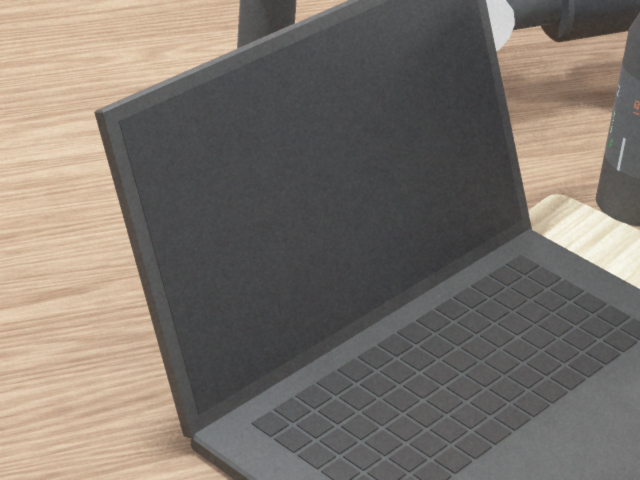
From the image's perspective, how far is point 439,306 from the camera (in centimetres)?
118.6

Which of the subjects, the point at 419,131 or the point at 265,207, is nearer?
the point at 265,207

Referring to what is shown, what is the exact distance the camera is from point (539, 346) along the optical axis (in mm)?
1160

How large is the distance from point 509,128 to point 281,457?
32.0cm

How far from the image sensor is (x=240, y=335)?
1086 mm

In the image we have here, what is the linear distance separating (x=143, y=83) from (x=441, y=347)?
394mm

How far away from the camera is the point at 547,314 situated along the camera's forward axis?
1189 mm

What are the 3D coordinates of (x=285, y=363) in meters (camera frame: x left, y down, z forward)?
(0.021, 0.076, 1.114)

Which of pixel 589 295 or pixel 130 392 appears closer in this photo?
pixel 130 392

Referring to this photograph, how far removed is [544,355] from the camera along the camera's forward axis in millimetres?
1152

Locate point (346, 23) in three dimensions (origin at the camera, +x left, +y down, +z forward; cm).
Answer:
(-1.7, -13.5, 112.9)

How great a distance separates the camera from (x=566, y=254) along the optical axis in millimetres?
1249

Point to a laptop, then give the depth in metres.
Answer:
[368, 262], 1.159 metres

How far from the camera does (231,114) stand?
1068 mm

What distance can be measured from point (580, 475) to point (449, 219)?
0.730 ft

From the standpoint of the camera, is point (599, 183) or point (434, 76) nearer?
point (434, 76)

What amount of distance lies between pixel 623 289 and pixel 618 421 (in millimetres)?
140

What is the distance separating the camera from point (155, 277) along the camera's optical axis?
3.402 feet
